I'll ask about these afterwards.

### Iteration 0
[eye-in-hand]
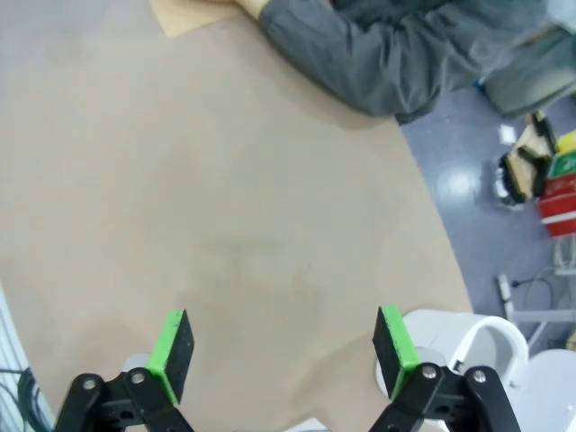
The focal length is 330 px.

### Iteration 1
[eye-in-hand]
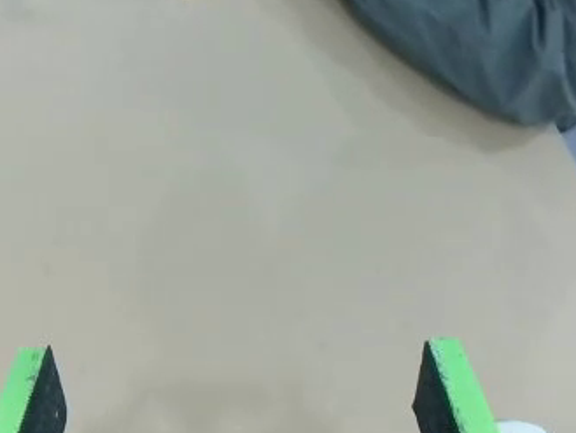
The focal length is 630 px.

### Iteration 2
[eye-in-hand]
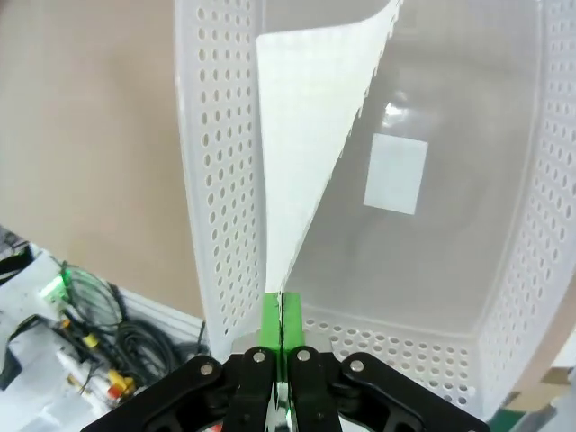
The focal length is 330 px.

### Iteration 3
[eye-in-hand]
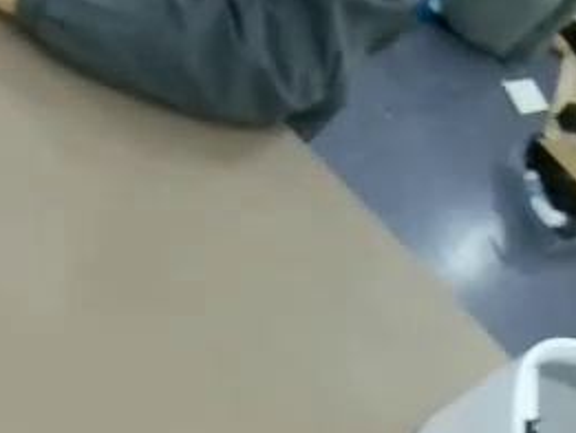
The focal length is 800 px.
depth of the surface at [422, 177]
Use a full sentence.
The distance between the lens and the surface at [422, 177] is 78.2 inches.

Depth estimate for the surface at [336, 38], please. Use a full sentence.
Relative to the camera, the surface at [336, 38] sits at a depth of 24.1 inches.

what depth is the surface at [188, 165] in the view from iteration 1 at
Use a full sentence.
The photo places the surface at [188, 165] in the view from iteration 1 at a depth of 18.3 inches.

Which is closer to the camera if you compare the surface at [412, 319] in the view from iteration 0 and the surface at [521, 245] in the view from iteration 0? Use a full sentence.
Between the surface at [412, 319] in the view from iteration 0 and the surface at [521, 245] in the view from iteration 0, the lens is nearest to the surface at [412, 319] in the view from iteration 0.

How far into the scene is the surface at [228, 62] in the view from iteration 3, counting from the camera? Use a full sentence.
The surface at [228, 62] in the view from iteration 3 appears at a camera distance of 23.3 inches.

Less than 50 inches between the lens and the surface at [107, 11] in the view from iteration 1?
yes

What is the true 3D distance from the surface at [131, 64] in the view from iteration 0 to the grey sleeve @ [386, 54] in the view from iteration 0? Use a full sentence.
Measured point to point, the surface at [131, 64] in the view from iteration 0 and the grey sleeve @ [386, 54] in the view from iteration 0 are 13.2 inches apart.

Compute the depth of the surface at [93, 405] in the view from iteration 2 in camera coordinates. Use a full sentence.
In camera coordinates, the surface at [93, 405] in the view from iteration 2 has a depth of 32.5 inches.

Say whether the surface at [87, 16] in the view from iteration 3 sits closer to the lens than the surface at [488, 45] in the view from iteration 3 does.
yes

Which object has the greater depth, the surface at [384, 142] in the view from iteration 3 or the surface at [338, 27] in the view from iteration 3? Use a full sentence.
Seen from the camera, of the surface at [384, 142] in the view from iteration 3 and the surface at [338, 27] in the view from iteration 3 the further one is the surface at [384, 142] in the view from iteration 3.

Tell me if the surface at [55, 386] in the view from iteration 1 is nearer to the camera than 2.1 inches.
no

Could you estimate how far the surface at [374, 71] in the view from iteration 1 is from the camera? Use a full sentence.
The camera sees the surface at [374, 71] in the view from iteration 1 at a depth of 20.5 inches.

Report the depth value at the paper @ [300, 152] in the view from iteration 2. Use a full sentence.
Seen from the camera, the paper @ [300, 152] in the view from iteration 2 lies at a depth of 8.7 inches.

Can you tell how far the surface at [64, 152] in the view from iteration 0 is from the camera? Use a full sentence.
Looking through the camera, the surface at [64, 152] in the view from iteration 0 is about 13.4 inches away.

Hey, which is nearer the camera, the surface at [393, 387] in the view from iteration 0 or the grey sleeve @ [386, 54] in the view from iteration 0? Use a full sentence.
The surface at [393, 387] in the view from iteration 0 and the grey sleeve @ [386, 54] in the view from iteration 0 differ in depth, and the closer of them is the surface at [393, 387] in the view from iteration 0.

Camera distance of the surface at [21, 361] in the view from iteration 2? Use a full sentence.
The photo places the surface at [21, 361] in the view from iteration 2 at a depth of 84.6 inches.

